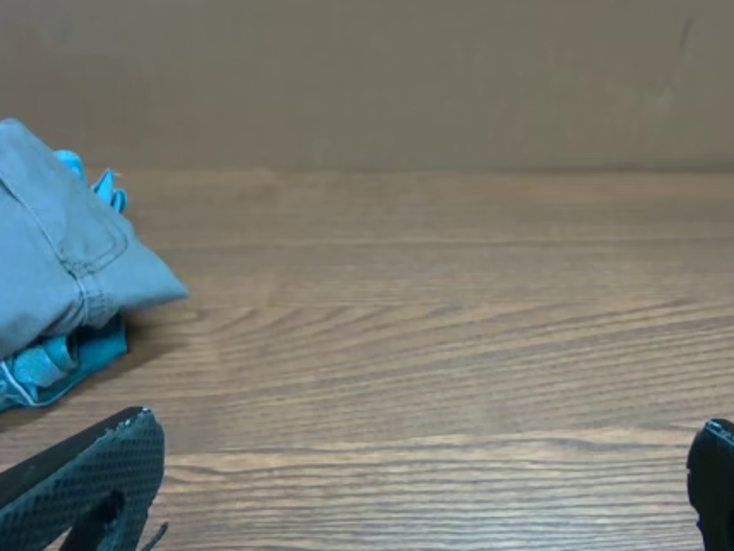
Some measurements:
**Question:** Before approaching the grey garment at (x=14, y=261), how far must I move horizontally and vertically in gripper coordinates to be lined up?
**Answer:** Left by 0.22 m / down by 0.06 m

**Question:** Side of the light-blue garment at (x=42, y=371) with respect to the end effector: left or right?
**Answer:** Left

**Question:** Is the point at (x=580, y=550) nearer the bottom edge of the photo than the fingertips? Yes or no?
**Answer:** Yes

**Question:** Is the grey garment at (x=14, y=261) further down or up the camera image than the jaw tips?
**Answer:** Up

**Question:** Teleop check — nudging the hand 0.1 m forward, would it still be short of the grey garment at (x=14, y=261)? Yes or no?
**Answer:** Yes

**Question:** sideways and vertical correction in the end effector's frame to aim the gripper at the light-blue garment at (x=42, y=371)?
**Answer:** Left by 0.20 m / down by 0.11 m

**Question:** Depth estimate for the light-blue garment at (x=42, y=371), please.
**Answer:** 0.28 m

